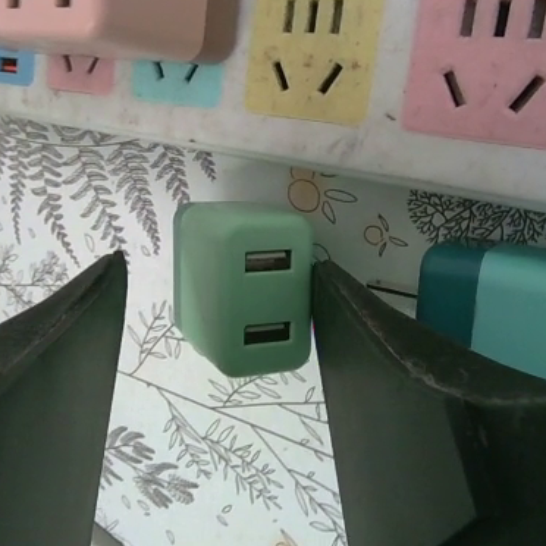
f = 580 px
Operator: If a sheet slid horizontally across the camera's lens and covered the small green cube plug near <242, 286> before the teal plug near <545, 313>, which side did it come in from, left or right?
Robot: left
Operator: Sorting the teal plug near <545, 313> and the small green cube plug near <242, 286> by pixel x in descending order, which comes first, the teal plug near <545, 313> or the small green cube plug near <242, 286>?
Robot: the teal plug
